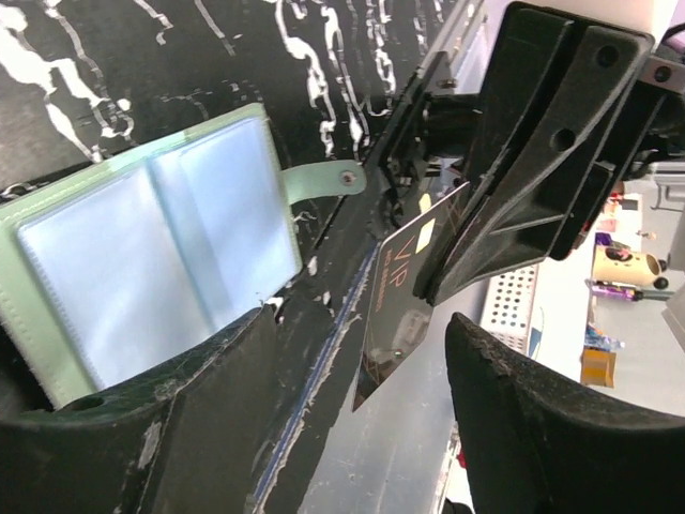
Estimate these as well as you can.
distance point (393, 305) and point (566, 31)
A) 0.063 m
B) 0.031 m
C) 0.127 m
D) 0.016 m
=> C)
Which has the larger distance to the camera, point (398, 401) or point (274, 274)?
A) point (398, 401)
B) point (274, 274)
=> A)
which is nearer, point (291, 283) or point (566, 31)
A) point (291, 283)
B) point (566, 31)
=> B)
